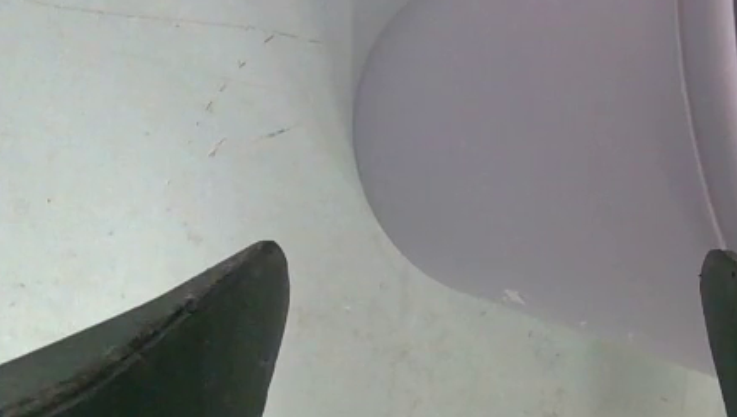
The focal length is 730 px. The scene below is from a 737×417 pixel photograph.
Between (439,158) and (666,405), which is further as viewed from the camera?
(666,405)

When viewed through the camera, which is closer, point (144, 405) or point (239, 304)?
point (144, 405)

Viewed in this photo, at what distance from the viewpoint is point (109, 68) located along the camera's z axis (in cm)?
35.1

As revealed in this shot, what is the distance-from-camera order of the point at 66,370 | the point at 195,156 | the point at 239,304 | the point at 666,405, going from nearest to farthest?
the point at 66,370 < the point at 239,304 < the point at 195,156 < the point at 666,405

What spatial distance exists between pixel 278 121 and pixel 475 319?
0.158 meters

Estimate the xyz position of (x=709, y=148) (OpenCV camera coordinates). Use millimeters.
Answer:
(71, -12, 142)

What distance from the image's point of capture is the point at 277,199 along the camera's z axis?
0.379 metres

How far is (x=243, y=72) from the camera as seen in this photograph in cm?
37.3

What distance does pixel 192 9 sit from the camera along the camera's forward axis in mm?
365

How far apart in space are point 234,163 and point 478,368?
180 millimetres

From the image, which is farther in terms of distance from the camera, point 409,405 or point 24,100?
point 409,405

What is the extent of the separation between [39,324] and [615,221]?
0.259 meters

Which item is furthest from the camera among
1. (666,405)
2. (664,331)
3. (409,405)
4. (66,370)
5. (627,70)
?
(666,405)

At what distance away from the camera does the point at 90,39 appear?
34.9 centimetres

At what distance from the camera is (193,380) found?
0.374 feet

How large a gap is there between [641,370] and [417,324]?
0.172m

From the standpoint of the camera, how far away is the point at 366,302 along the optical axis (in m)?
0.397

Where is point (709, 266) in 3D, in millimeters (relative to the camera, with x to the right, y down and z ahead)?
(68, 12, 137)

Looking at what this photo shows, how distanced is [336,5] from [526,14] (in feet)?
0.629

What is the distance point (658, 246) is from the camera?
0.571 feet

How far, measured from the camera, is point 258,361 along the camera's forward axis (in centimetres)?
14.3

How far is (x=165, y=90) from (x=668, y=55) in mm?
265

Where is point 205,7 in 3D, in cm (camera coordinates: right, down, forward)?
(-7.7, -9.8, 36.7)
